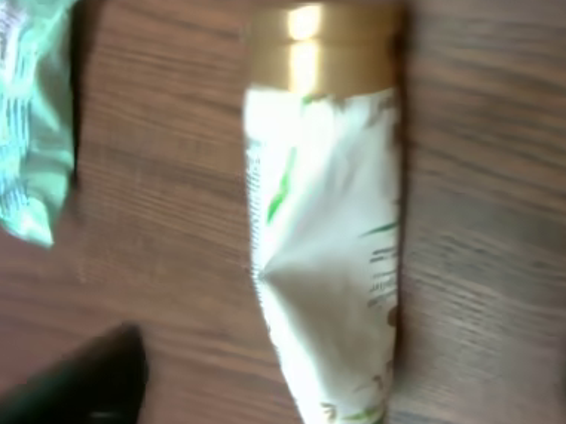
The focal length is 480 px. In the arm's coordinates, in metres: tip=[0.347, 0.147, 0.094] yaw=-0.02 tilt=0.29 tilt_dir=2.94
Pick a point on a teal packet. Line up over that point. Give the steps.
Teal packet: at (5, 86)
Where the gripper would land: (431, 171)
Error right in the picture ≈ -0.176 m
Error up in the picture ≈ 0.027 m
Picture right, in the arm's axes = (cos(yaw), sin(yaw)) = (cos(-0.02), sin(-0.02)) = (1.000, -0.020)
Picture up, in the arm's axes = (-sin(yaw), cos(yaw)) = (0.020, 1.000)
Move = error right * picture right + error up * picture up = -0.176 * (1.000, -0.020) + 0.027 * (0.020, 1.000) = (-0.175, 0.031) m
New position = tip + move = (0.347, 0.147) + (-0.175, 0.031) = (0.172, 0.178) m
Length of the move = sqrt((-0.175)^2 + 0.031^2) = 0.178 m
Lined up before the move (within 0.02 m)? 0.178 >= 0.02, so no
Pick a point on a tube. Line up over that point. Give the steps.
Tube: at (327, 236)
Where the gripper would land: (431, 171)
Error right in the picture ≈ -0.032 m
Error up in the picture ≈ -0.017 m
Picture right, in the arm's axes = (cos(yaw), sin(yaw)) = (cos(-0.02), sin(-0.02)) = (1.000, -0.020)
Picture up, in the arm's axes = (-sin(yaw), cos(yaw)) = (0.020, 1.000)
Move = error right * picture right + error up * picture up = -0.032 * (1.000, -0.020) + (-0.017) * (0.020, 1.000) = (-0.032, -0.016) m
New position = tip + move = (0.347, 0.147) + (-0.032, -0.016) = (0.315, 0.131) m
Length of the move = sqrt((-0.032)^2 + (-0.016)^2) = 0.036 m
Lined up before the move (within 0.02 m)? 0.036 >= 0.02, so no
